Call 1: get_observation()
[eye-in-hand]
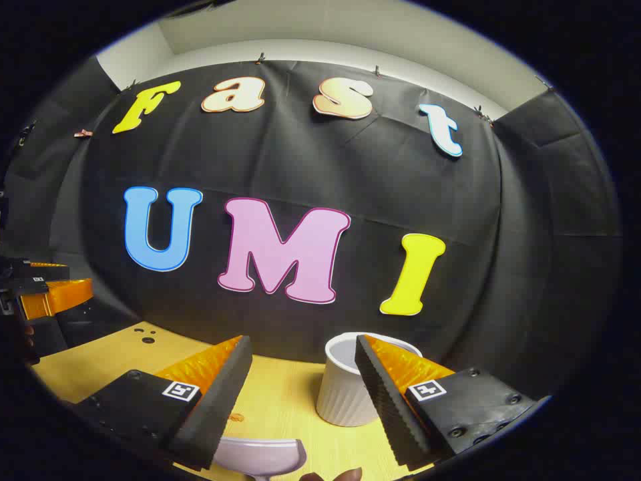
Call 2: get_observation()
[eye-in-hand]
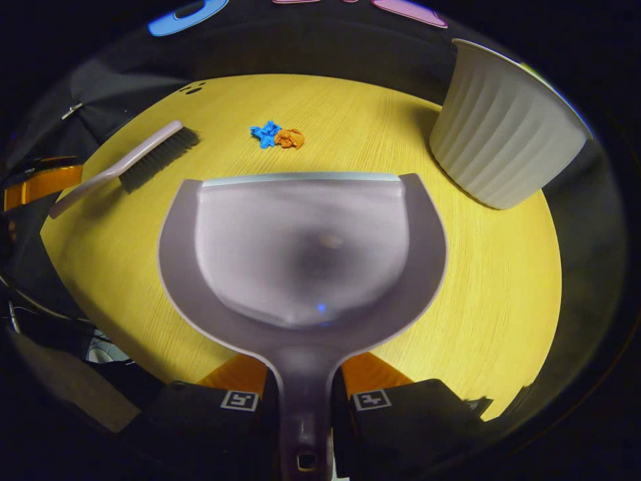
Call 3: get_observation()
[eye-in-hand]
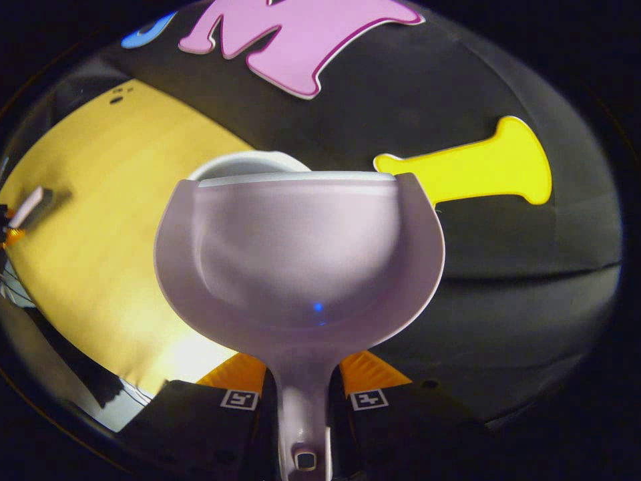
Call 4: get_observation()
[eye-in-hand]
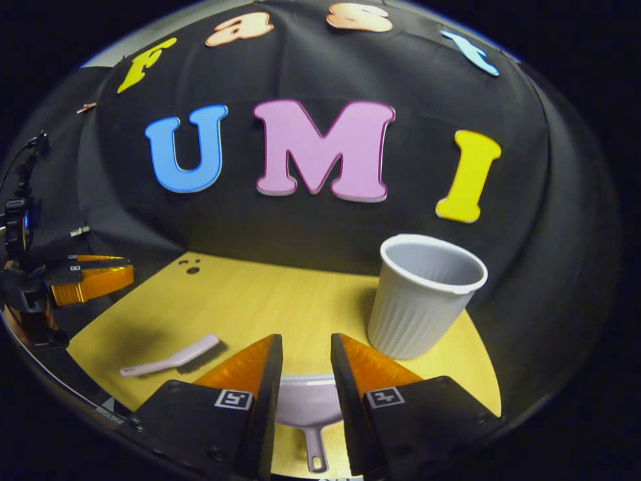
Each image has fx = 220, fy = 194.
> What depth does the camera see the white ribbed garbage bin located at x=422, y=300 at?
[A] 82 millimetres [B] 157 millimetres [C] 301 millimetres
[C]
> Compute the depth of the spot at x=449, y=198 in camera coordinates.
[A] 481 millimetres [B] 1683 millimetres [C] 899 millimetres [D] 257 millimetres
[A]
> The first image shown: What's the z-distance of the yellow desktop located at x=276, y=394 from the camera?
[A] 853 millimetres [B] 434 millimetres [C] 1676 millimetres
[B]
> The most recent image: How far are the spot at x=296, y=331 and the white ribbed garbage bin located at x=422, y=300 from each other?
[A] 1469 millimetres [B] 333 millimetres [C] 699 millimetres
[B]
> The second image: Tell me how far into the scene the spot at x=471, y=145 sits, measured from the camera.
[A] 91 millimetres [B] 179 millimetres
[B]
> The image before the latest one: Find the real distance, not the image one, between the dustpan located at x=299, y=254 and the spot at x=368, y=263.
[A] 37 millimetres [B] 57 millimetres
[B]
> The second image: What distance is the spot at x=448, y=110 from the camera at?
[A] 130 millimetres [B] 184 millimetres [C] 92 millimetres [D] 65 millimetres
[B]
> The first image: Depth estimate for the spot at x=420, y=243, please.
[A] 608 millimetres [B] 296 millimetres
[A]
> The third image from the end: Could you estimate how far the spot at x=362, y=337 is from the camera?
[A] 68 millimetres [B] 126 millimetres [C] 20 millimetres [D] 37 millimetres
[B]
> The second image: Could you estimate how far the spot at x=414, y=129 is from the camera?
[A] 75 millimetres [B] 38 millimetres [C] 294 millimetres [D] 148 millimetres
[C]
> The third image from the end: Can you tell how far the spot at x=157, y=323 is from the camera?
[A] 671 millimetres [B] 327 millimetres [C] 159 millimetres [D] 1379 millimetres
[C]
